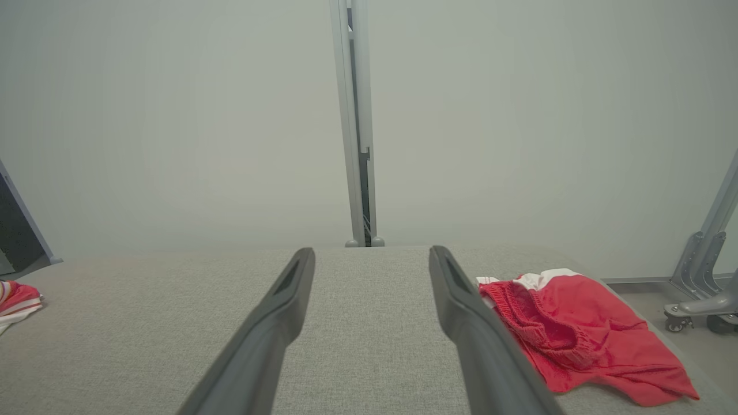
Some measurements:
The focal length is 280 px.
Query: camera to the surface at <602, 156> distance pls
Result: The camera is 71.8 cm from the surface at <602, 156>.
Query: how far the surface at <59, 234> from the surface at <682, 208>
Result: About 184.4 cm.
Query: How much farther away does the surface at <59, 234> sit than the surface at <249, 343>?
Result: Something like 77.2 cm.
Query: Which one is closer to the lens, the surface at <349, 218> or the surface at <341, 51>, in this image?
Result: The surface at <341, 51> is closest.
Query: Distance from camera: which is greater, the surface at <682, 208> or the surface at <158, 313>?
Result: the surface at <682, 208>
Query: What's the straight distance from the surface at <158, 313> over to the surface at <349, 218>?
Result: It comes to 51.8 cm.
